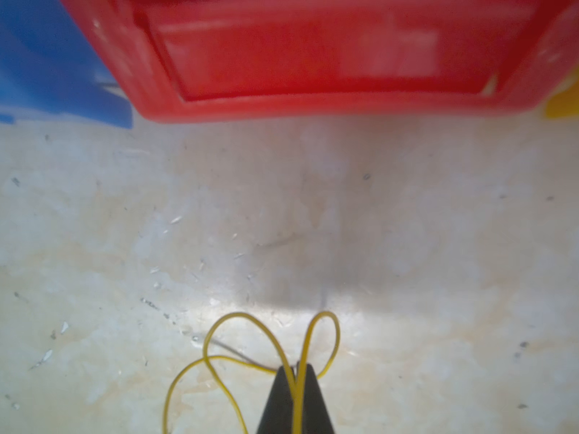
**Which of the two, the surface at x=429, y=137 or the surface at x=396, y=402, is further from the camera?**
The surface at x=396, y=402.

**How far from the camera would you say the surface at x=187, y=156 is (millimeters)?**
108 millimeters.

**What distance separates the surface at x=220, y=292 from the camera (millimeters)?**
119 millimeters.

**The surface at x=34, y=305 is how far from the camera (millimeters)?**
126 millimeters.

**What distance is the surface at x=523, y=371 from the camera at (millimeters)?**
119 millimeters.

